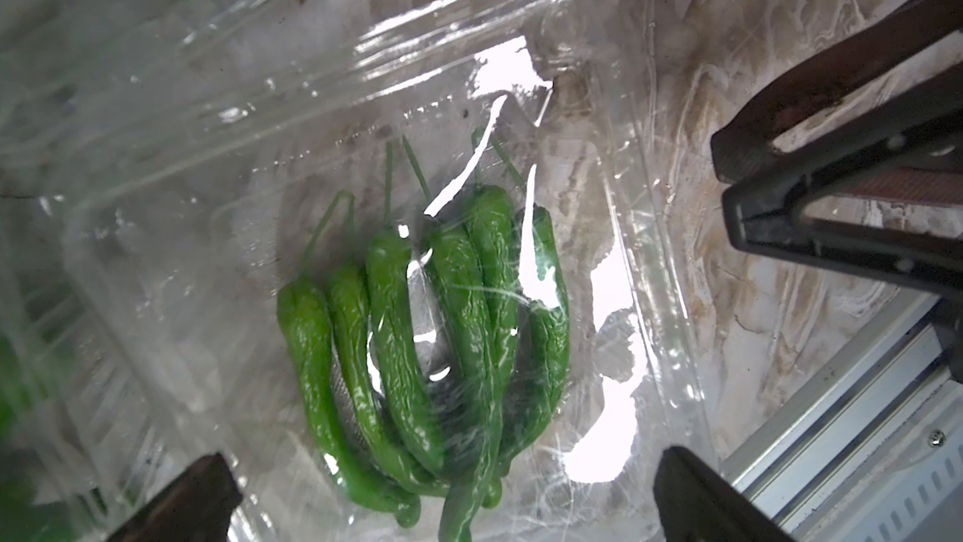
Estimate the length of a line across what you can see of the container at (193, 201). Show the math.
Actual size ≈ 20.2 cm
Opposite edges: (172, 418), (670, 256)
Size in pixels = sqrt((670 - 172)^2 + (418 - 256)^2) = 524 px
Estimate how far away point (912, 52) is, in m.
0.112
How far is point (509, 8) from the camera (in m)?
0.159
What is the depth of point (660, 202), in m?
0.188
